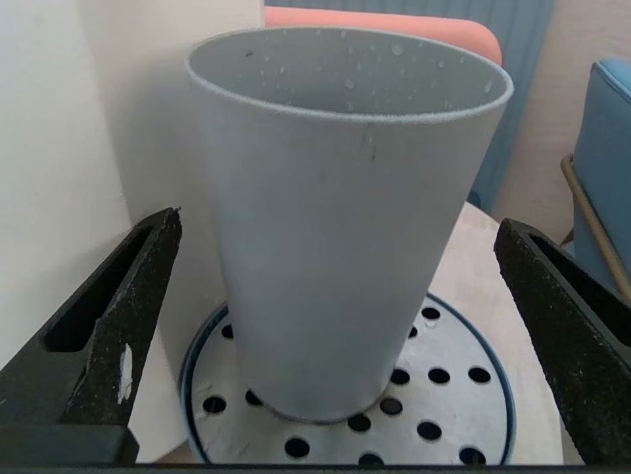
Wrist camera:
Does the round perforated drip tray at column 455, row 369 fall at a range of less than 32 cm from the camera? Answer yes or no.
Yes.
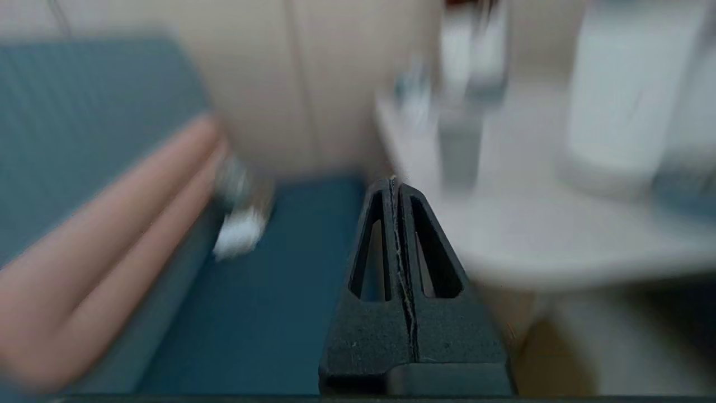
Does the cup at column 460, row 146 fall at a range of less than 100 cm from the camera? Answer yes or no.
Yes.
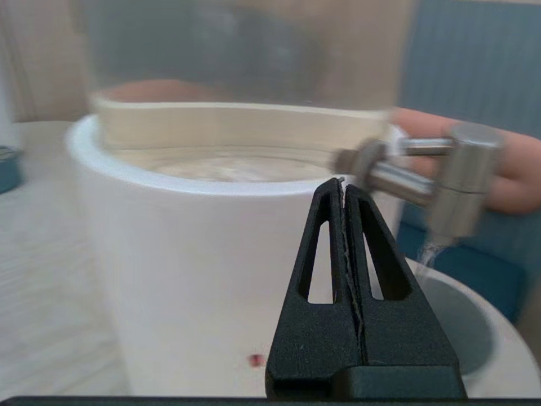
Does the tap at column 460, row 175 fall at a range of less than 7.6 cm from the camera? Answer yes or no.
No.
